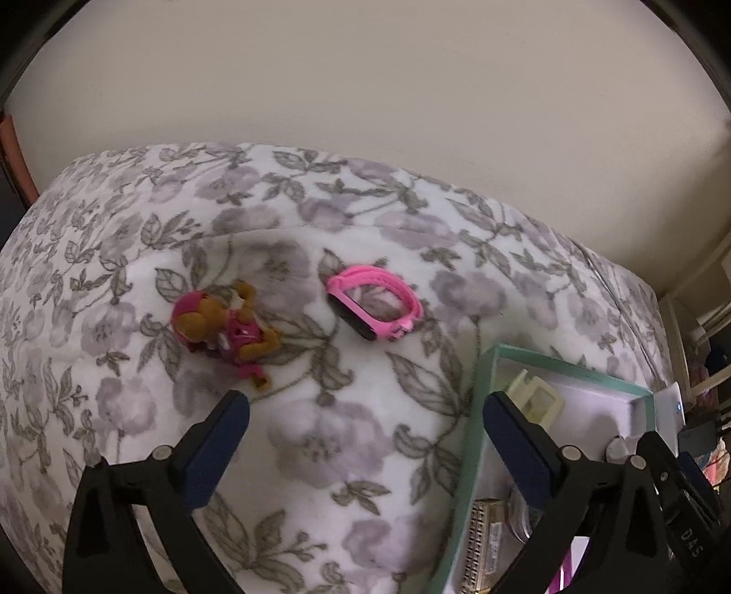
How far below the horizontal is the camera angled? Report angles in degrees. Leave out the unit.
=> 58
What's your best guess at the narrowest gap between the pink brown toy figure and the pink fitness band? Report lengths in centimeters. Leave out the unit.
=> 4.2
